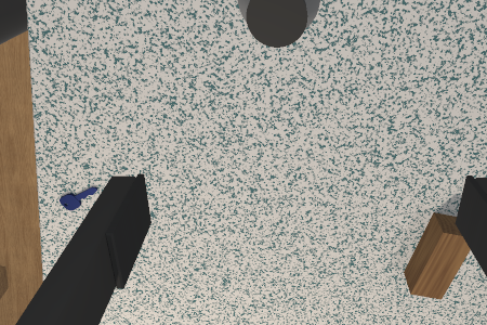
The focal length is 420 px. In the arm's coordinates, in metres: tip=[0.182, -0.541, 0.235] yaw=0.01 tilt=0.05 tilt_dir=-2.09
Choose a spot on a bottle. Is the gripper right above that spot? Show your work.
Bottle: pixel (279, 0)
Where the gripper would land: (295, 17)
Offset right in the image ~ -0.011 m
Offset up in the image ~ 0.044 m
Image right, in the arm's axes = (cos(yaw), sin(yaw)) = (cos(0.01), sin(0.01)) = (1.000, 0.010)
Image up, in the arm's axes = (-sin(yaw), cos(yaw)) = (-0.010, 1.000)
Move = offset right * image right + offset up * image up = -0.011 * (1.000, 0.010) + 0.044 * (-0.010, 1.000) = (-0.011, 0.044) m
Target = tip + move = (0.182, -0.541) + (-0.011, 0.044) = (0.171, -0.497) m
Distance to move = sqrt((-0.011)**2 + 0.044**2) = 0.045 m
Lined up (within 0.02 m)? 0.045 >= 0.02, so no
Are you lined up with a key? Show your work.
Key: pixel (75, 199)
Where the gripper would land: (295, 17)
Offset right in the image ~ -0.226 m
Offset up in the image ~ -0.194 m
Image right, in the arm's axes = (cos(yaw), sin(yaw)) = (cos(0.01), sin(0.01)) = (1.000, 0.010)
Image up, in the arm's axes = (-sin(yaw), cos(yaw)) = (-0.010, 1.000)
Move = offset right * image right + offset up * image up = -0.226 * (1.000, 0.010) + (-0.194) * (-0.010, 1.000) = (-0.224, -0.196) m
Target = tip + move = (0.182, -0.541) + (-0.224, -0.196) = (-0.042, -0.737) m
Distance to move = sqrt((-0.224)**2 + (-0.196)**2) = 0.298 m
Lined up (within 0.02 m)? 0.298 >= 0.02, so no
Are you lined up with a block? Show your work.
Block: pixel (436, 258)
Where the gripper would land: (295, 17)
Offset right in the image ~ 0.152 m
Offset up in the image ~ -0.239 m
Image right, in the arm's axes = (cos(yaw), sin(yaw)) = (cos(0.01), sin(0.01)) = (1.000, 0.010)
Image up, in the arm's axes = (-sin(yaw), cos(yaw)) = (-0.010, 1.000)
Move = offset right * image right + offset up * image up = 0.152 * (1.000, 0.010) + (-0.239) * (-0.010, 1.000) = (0.154, -0.237) m
Target = tip + move = (0.182, -0.541) + (0.154, -0.237) = (0.336, -0.778) m
Distance to move = sqrt(0.154**2 + (-0.237)**2) = 0.283 m
Lined up (within 0.02 m)? 0.283 >= 0.02, so no
